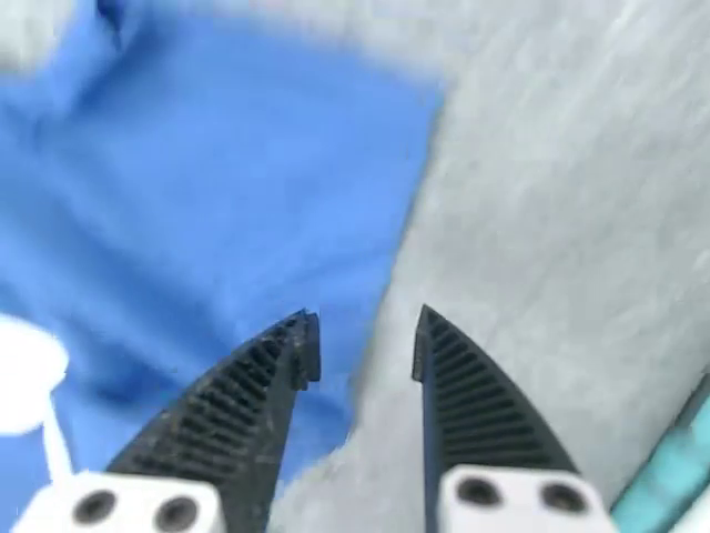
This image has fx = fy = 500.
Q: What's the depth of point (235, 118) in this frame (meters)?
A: About 0.154 meters.
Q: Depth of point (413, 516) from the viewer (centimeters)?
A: About 20.7 centimeters.
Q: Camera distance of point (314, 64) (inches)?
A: About 5.9 inches.
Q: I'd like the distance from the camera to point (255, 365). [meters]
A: About 0.112 meters.
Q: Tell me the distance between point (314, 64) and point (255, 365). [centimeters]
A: About 9.0 centimeters.
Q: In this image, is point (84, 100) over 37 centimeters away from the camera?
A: No.
